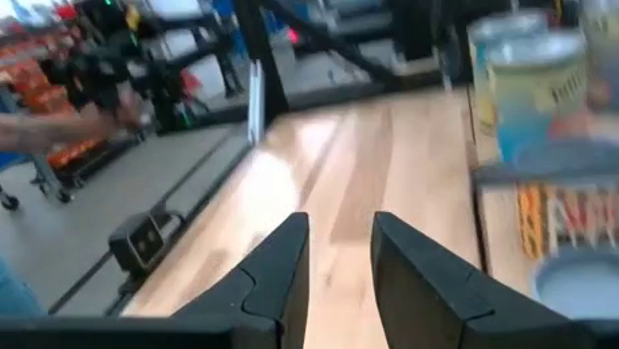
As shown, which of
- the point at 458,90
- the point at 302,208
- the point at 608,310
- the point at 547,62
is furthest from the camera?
the point at 458,90

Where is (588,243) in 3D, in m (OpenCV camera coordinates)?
(0.160, 0.039, 0.254)

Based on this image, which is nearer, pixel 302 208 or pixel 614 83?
pixel 614 83

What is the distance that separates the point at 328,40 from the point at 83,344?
0.763 meters

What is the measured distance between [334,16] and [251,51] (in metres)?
0.675

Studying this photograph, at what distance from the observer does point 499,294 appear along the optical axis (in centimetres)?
6.7

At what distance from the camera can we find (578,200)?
0.782 ft

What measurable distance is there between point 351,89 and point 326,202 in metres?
0.372

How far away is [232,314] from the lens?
0.061 m

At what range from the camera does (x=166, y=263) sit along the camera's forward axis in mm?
470

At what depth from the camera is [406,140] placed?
0.589 metres

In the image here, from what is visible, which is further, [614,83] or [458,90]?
[458,90]

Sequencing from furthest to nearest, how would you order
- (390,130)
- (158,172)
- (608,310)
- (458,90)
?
(158,172) > (458,90) > (390,130) > (608,310)

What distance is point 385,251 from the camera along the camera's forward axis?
0.091 meters

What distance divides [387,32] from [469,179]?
801mm

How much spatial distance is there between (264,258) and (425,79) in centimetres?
71.3

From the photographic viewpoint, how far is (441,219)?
1.356 feet

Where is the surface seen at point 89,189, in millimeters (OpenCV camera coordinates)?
(-1728, 120, 3370)

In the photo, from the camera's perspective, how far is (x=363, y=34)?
1.187m

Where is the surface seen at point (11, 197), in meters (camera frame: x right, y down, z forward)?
(-2.454, 0.193, 3.512)

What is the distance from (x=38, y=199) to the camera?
348.8 cm

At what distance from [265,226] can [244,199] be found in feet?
0.277

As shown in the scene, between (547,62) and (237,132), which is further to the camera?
(237,132)
